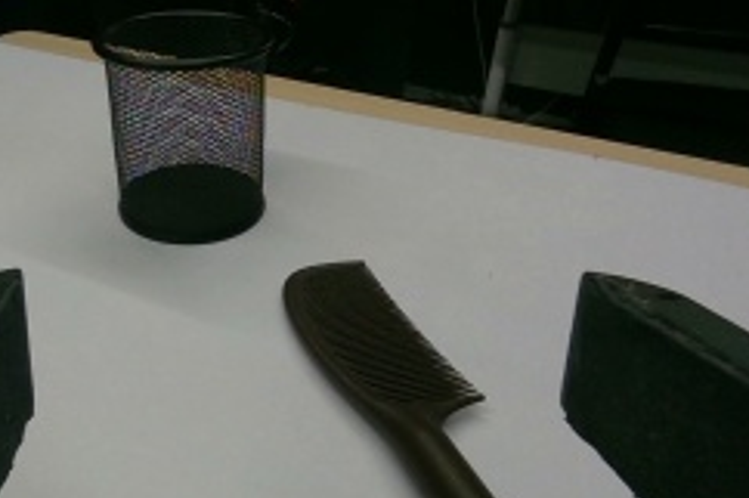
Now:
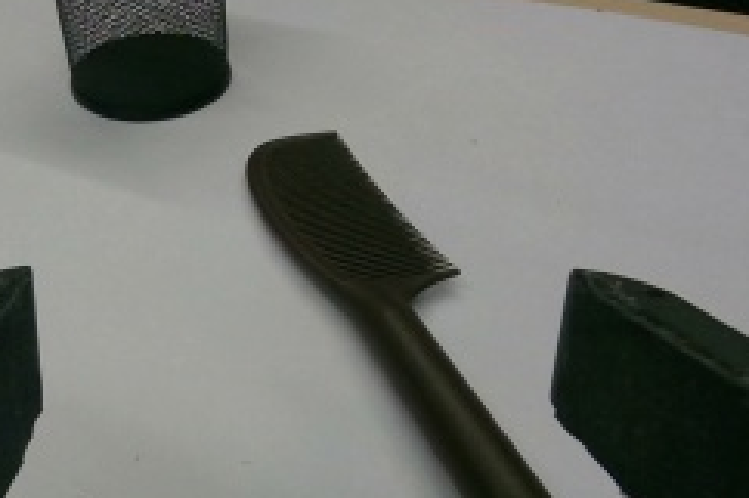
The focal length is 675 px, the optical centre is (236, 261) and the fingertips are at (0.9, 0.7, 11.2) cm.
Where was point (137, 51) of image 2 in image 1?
[182, 179]
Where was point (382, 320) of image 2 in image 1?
[416, 442]
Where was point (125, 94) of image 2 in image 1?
[169, 219]
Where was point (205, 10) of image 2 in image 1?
[246, 146]
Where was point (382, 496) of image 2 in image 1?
out of view
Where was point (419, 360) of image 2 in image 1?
[453, 481]
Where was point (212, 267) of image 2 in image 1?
[253, 385]
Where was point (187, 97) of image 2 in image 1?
[225, 224]
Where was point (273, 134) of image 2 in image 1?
[307, 261]
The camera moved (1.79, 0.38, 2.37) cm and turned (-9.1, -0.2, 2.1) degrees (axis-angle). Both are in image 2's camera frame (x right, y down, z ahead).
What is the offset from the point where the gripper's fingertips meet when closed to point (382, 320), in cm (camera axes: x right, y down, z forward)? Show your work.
Same point in image 1: (416, 442)
Lens distortion: small
Corrected for the turn = (416, 442) rotated by (9.1, 0.2, -2.1) degrees = (418, 325)
Shift in x = 418 - 382 = 36 px
Pixels from centre = 418 - 236 = 182 px
Depth = (focal length * move right - pixels from centre * move ahead) / shift = (675 * 1.79 - 182 * 2.37) / 36 = (1208.25 - 431.34) / 36 = 776.91 / 36 = 21.6 cm
Right of the camera = (x - centre x) * depth / focal length = (382 - 236) * 21.6 / 675 = 4.7 cm
Down from the camera = (y - centre y) * depth / focal length = (320 - 261) * 21.6 / 675 = 1.9 cm
From the fingertips = (right, down, depth) - fingertips = (4.7, 1.9, 21.6) - (0.9, 0.7, 11.2) = (3.8, 1.2, 10.4) cm
Is that point where the fingertips would close? no
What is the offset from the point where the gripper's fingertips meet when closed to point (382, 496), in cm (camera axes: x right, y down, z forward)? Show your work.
Same point in image 1: out of view, so can't triangulate
Depth by eye ≈ 18.4 cm
Right of the camera = (x - centre x) * depth / focal length = (382 - 236) * 18.4 / 675 = 4.0 cm
Down from the camera = (y - centre y) * depth / focal length = (496 - 261) * 18.4 / 675 = 6.4 cm
From the fingertips = (right, down, depth) - fingertips = (4.0, 6.4, 18.4) - (0.9, 0.7, 11.2) = (3.1, 5.7, 7.2) cm
Is that point where the fingertips would close? no
